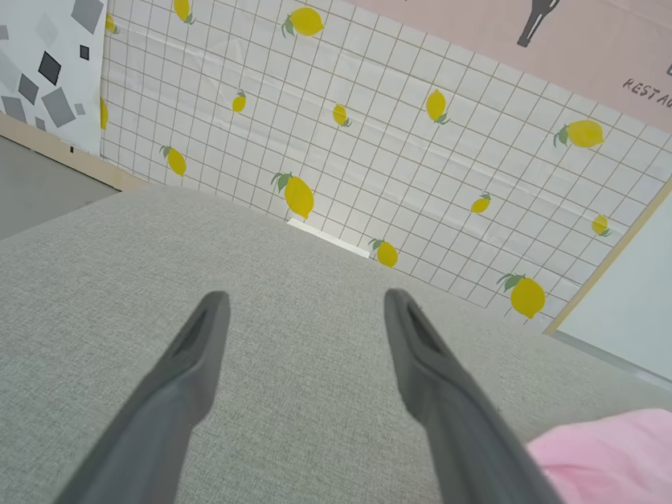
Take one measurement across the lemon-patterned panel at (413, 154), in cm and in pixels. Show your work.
Actual span ≈ 123.4 cm
Edge pixels: (106, 37), (622, 234)
Apparent span = √((622 - 106)² + (234 - 37)²) = 552 px
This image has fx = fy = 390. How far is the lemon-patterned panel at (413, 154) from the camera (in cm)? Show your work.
Depth = focal length × actual span / apparent span = 390 × 123.4 / 552 = 87.2 cm
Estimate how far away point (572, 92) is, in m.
0.717
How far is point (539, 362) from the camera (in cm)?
37.5
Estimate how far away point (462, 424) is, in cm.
6.8
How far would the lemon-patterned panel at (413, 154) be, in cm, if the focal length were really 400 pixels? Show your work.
Depth = focal length × actual span / apparent span = 400 × 123.4 / 552 = 89.4 cm
